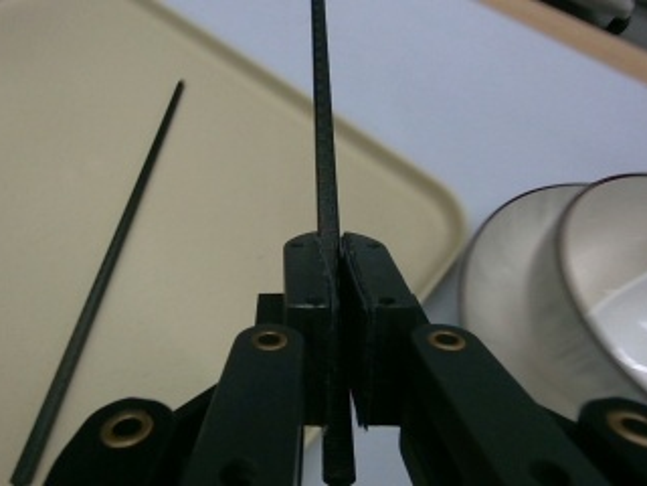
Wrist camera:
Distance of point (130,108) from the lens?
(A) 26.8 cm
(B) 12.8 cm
A
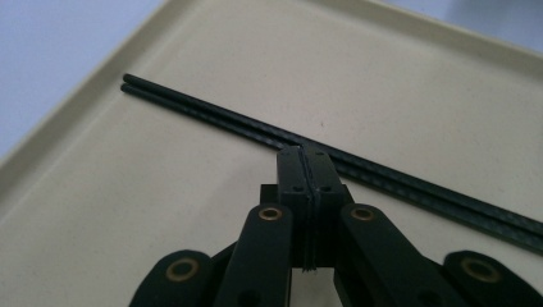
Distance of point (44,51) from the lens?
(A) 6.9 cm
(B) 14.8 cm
B
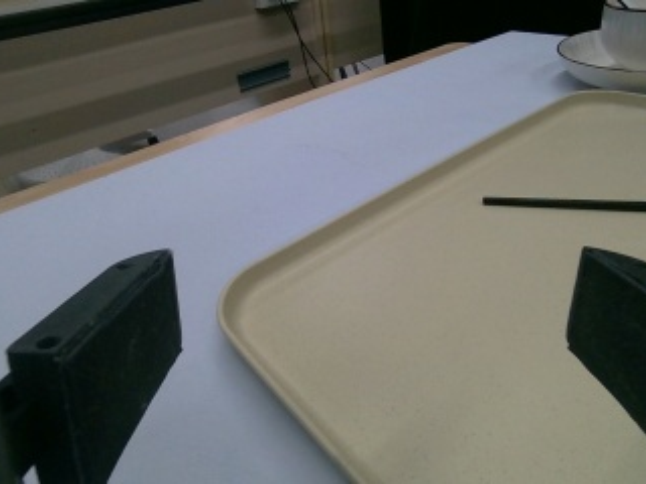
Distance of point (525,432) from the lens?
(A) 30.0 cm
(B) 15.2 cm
B
